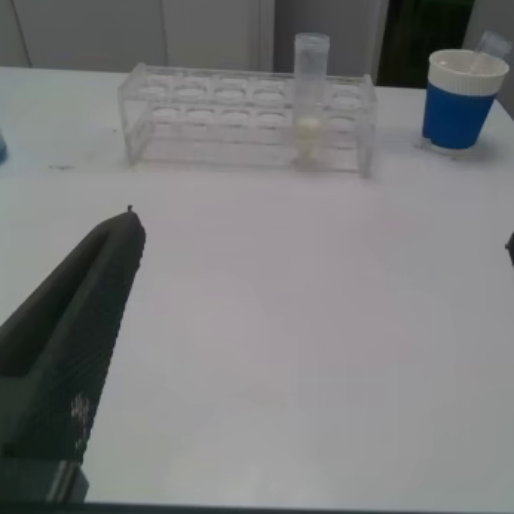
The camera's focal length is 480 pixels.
### Is the width of the blue paper cup above 5.5 in? Reply YES or NO.
NO

